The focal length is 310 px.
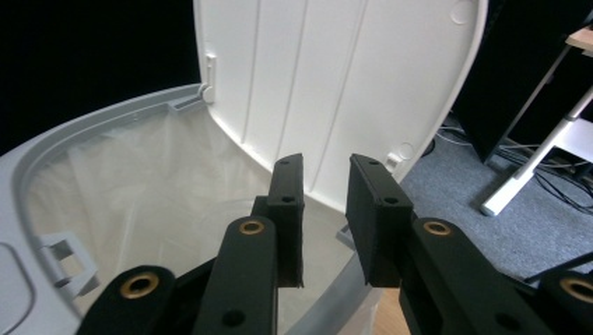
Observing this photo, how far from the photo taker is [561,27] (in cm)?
109.5

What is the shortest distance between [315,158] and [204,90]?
10.2 centimetres

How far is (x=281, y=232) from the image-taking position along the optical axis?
78 mm

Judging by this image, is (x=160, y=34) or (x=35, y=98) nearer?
(x=35, y=98)

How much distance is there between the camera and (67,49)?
2.532ft

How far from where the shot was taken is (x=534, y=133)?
151.0 centimetres

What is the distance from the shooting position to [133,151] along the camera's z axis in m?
0.21

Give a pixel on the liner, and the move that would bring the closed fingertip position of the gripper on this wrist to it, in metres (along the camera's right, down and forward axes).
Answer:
(141, 189), offset (-0.129, 0.011, 0.124)

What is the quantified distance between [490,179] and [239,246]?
70.51 inches

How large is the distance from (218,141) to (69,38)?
0.78m

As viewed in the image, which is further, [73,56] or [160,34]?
[160,34]

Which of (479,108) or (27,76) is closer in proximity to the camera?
(27,76)

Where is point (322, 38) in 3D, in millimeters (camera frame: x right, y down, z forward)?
(13, -64, 150)

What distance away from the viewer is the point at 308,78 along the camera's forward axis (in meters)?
0.17

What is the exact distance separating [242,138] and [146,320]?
0.18 m

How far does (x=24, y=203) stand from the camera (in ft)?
0.45

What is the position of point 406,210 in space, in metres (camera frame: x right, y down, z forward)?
(0.027, 0.011, 0.075)

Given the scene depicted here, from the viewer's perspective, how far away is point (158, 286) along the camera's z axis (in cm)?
5.6
